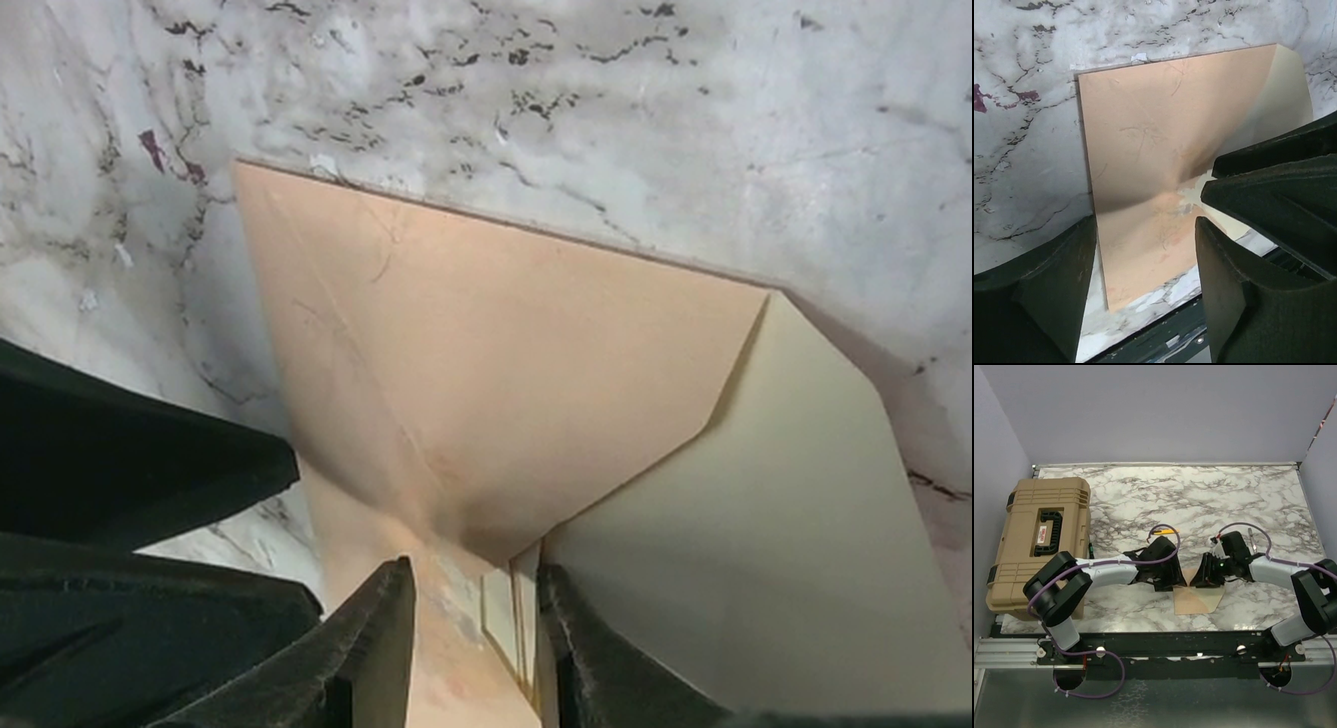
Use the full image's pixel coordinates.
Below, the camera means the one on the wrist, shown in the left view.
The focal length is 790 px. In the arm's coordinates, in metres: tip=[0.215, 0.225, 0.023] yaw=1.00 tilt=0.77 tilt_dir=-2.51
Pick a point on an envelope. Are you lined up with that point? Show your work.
Envelope: pixel (457, 330)
Going straight down, the gripper lands at: (507, 555)
Offset right in the picture ≈ -0.011 m
Offset up in the picture ≈ 0.045 m
Picture right, in the arm's axes = (cos(yaw), sin(yaw)) = (cos(1.00), sin(1.00)) = (0.540, 0.841)
Picture up, in the arm's axes = (-sin(yaw), cos(yaw)) = (-0.841, 0.540)
Move = offset right × picture right + offset up × picture up = -0.011 × (0.540, 0.841) + 0.045 × (-0.841, 0.540) = (-0.044, 0.015) m
Goal = tip + move = (0.215, 0.225) + (-0.044, 0.015) = (0.171, 0.240) m
Length of the move = √((-0.044)² + 0.015²) = 0.046 m
Lined up (within 0.02 m)? 0.046 ≥ 0.02, so no
